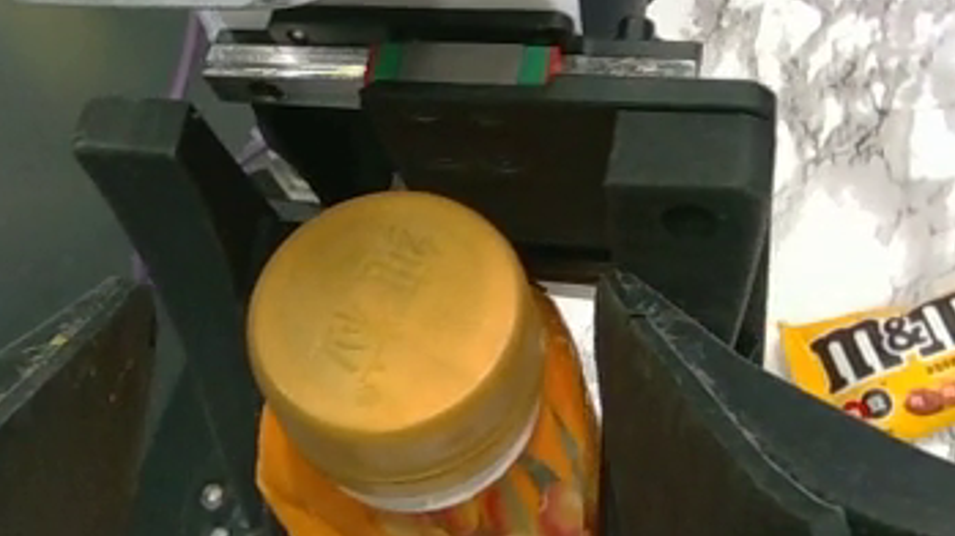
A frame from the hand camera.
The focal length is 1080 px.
Counting pixel rows from the top of the image, which of the orange-gold cap at <392, 315> or the bottle at <428, 419> has the higher row index? The bottle.
Cropping away the lower part of the picture bit by bit, which of the bottle at <428, 419> or the orange-gold cap at <392, 315> is the last to remain? The orange-gold cap.
